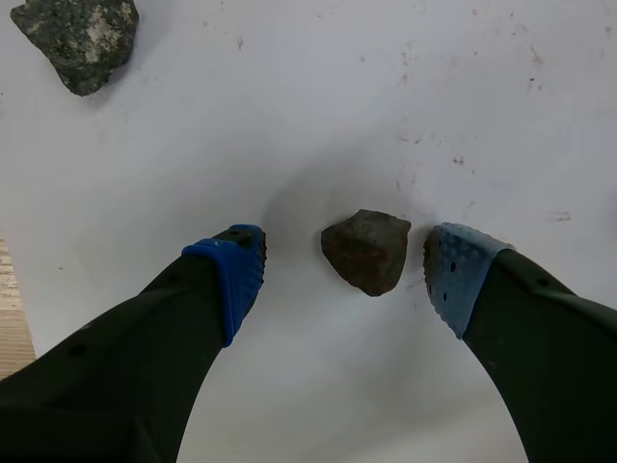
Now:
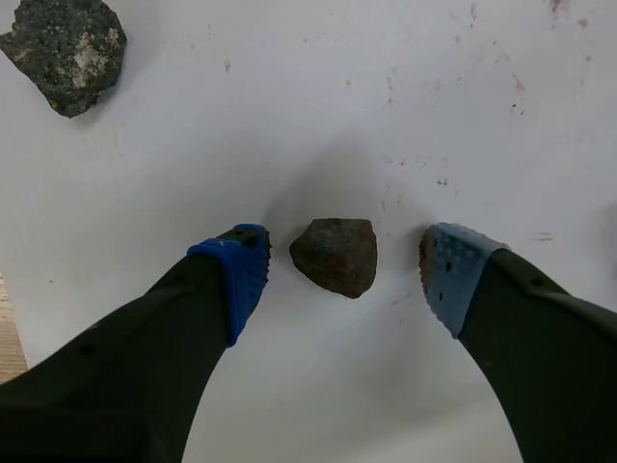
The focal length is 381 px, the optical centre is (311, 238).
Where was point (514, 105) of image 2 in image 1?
[532, 79]
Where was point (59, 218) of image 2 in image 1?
[69, 202]
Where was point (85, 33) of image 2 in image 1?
[98, 6]
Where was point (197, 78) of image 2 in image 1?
[209, 56]
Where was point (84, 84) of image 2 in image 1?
[96, 59]
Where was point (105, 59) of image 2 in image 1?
[118, 34]
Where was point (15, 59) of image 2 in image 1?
[28, 32]
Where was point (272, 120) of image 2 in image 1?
[285, 98]
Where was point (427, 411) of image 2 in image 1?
[442, 401]
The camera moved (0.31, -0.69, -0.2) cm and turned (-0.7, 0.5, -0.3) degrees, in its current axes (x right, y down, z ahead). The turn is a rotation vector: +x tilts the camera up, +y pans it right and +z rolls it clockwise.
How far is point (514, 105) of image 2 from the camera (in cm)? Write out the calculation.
Match in image 1: (532, 79)
Lens distortion: small
Without the rotation = (532, 79) rotated by (0.7, -0.5, 0.3) degrees = (530, 75)
Shift in y = 75 - 105 = -30 px
Pixels from centre = 75 - 238 = -163 px
Depth = (focal length × move down - pixels from centre × move ahead) / shift = (381 × (-0.69) - (-163) × (-0.2)) / (-30) = (-262.89 - 32.6) / (-30) = -295.49 / (-30) = 9.8 cm
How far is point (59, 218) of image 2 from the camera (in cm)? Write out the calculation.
Match in image 1: (69, 202)
Lens distortion: small
Without the rotation = (69, 202) rotated by (0.7, -0.5, 0.3) degrees = (64, 196)
Shift in y = 196 - 218 = -22 px
Pixels from centre = 196 - 238 = -42 px
Depth = (focal length × move down - pixels from centre × move ahead) / shift = (381 × (-0.69) - (-42) × (-0.2)) / (-22) = (-262.89 - 8.4) / (-22) = -271.29 / (-22) = 12.3 cm
